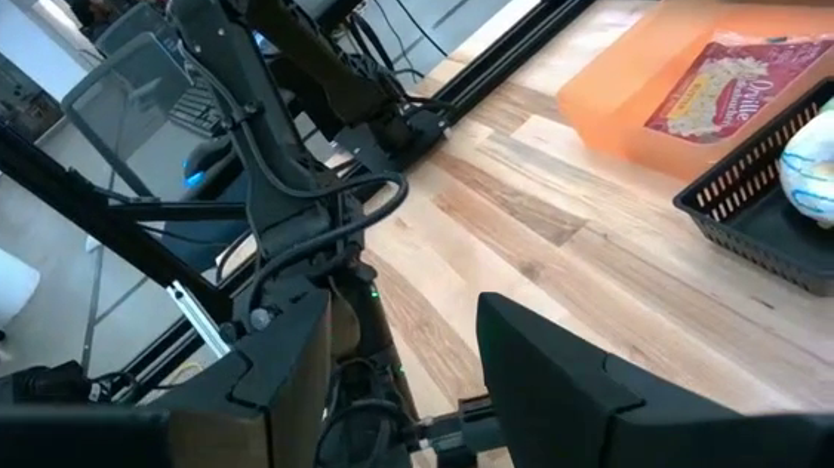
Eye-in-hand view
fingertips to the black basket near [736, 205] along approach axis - 275 mm
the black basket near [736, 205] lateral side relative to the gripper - right
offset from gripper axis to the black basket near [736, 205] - right 295 mm / down 62 mm
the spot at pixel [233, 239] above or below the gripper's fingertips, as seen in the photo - above
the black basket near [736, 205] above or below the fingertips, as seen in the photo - above
